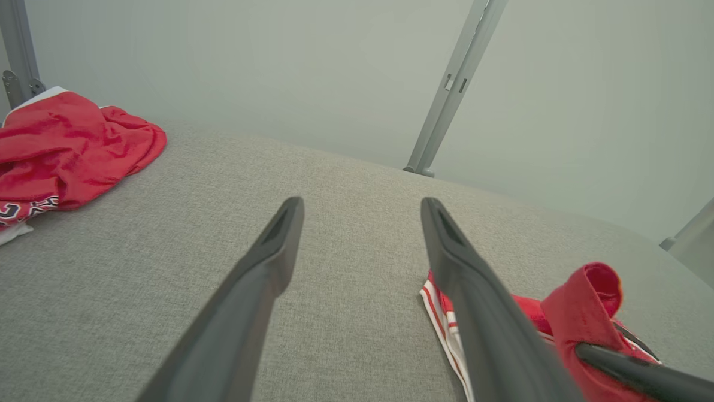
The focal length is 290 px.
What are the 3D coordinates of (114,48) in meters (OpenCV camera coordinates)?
(-0.495, -0.312, 0.559)

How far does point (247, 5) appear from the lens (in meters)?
0.527

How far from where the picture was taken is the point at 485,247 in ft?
1.136

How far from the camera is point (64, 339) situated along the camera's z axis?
0.165 m

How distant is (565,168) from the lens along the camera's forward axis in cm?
77.1

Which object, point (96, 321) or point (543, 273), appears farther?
point (543, 273)

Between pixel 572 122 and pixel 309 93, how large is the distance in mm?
628

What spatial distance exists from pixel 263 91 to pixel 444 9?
0.399m

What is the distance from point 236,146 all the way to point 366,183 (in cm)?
18.1

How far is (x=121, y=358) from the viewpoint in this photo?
0.551ft

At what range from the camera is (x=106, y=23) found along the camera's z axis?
533 millimetres

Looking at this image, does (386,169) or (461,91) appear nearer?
(386,169)

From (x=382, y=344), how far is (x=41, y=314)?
0.733ft

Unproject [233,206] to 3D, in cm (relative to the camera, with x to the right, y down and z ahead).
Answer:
(-12.1, 0.6, 28.7)

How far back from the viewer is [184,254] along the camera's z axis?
0.230 meters

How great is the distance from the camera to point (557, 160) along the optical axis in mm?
754

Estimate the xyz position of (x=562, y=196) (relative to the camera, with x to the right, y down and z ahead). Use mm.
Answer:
(581, -14, 824)

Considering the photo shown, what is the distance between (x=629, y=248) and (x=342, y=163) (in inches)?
20.02

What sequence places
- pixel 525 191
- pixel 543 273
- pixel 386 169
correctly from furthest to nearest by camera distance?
1. pixel 525 191
2. pixel 386 169
3. pixel 543 273

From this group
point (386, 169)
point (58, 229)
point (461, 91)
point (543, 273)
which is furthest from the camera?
point (461, 91)

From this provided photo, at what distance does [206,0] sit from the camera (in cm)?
52.1

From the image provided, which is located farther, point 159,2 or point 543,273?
point 159,2

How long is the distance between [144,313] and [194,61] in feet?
1.864
